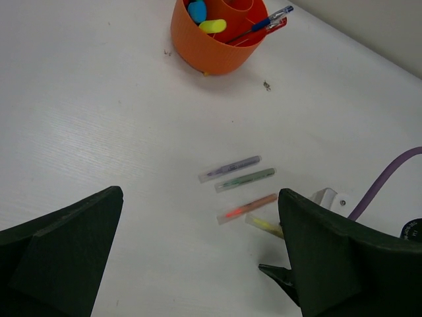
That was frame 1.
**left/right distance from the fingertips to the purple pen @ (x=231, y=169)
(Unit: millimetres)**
Around 41 mm to the right.

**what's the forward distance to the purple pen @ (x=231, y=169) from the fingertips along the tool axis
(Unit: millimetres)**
The purple pen @ (x=231, y=169): 174 mm.

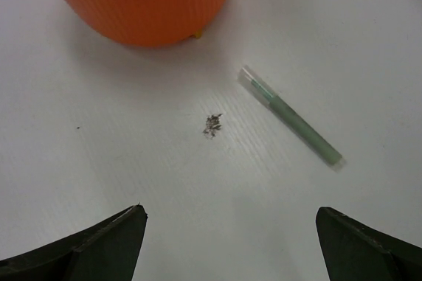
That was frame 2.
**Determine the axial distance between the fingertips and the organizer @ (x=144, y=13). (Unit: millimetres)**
129 mm forward.

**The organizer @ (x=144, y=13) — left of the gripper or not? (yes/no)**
yes

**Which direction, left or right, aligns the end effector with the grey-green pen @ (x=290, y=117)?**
Right!

